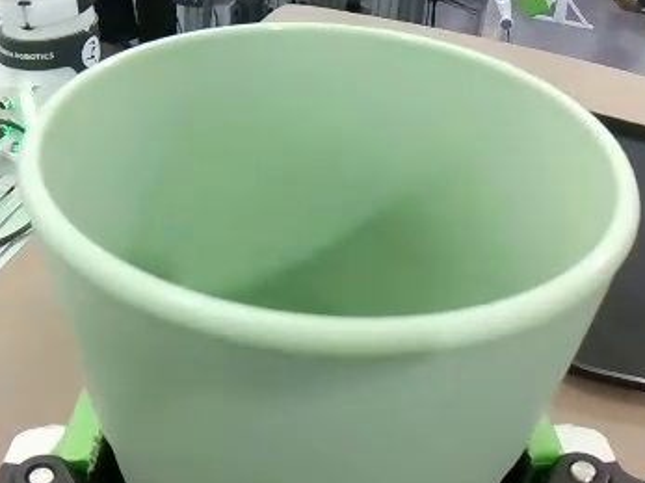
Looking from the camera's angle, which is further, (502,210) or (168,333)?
(502,210)

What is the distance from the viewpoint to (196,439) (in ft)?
0.23

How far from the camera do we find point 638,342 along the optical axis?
15.86 inches

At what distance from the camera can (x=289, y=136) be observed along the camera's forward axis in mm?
120

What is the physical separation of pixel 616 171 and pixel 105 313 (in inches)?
2.52

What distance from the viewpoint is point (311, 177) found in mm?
125

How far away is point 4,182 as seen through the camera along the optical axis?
71.1 cm

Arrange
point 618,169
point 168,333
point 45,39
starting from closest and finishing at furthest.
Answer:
1. point 168,333
2. point 618,169
3. point 45,39

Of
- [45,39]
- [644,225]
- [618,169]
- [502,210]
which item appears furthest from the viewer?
[45,39]

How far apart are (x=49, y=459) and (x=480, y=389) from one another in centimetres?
6.8

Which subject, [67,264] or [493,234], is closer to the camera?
[67,264]

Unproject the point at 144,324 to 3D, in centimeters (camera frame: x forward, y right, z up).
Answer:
(6.1, -1.7, -0.8)

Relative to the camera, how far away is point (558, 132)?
9.6 centimetres

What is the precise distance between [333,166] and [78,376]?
0.960 ft

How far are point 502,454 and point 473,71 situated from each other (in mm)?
61

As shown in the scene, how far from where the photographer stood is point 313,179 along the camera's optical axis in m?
0.12

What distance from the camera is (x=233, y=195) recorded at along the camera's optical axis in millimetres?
124

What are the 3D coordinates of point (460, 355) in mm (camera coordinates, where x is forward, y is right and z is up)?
(60, 12, -10)

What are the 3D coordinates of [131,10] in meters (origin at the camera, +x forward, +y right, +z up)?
(2.119, -0.650, 0.778)

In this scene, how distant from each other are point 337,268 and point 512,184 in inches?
1.68

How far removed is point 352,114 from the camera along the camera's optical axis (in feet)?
0.39

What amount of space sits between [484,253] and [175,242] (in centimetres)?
5.6

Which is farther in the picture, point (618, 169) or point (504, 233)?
point (504, 233)
